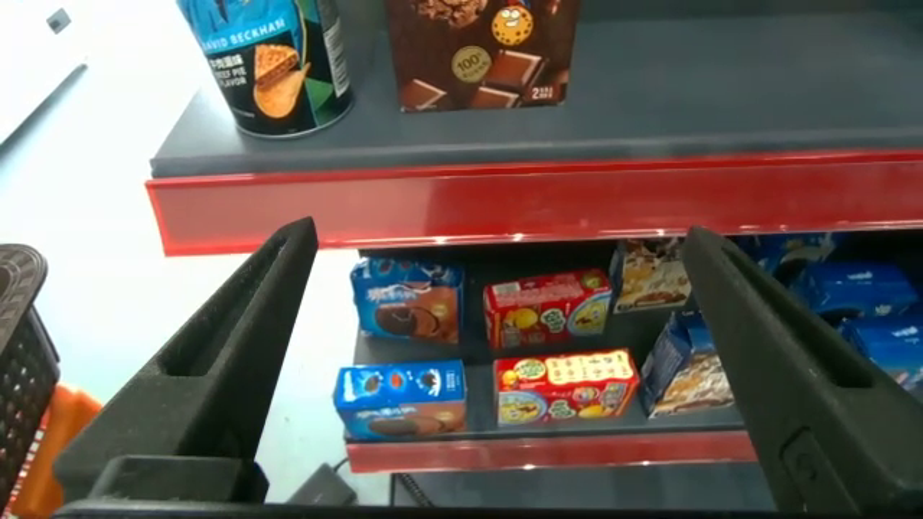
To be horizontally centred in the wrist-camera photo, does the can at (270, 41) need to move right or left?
right
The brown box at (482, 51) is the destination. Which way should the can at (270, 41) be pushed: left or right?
right
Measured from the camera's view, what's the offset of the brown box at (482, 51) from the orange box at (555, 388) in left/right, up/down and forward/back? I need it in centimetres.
left 9.2 / up 23.9 / back 27.7
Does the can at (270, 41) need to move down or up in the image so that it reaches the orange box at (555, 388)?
down
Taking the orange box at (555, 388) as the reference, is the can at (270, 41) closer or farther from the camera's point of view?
closer
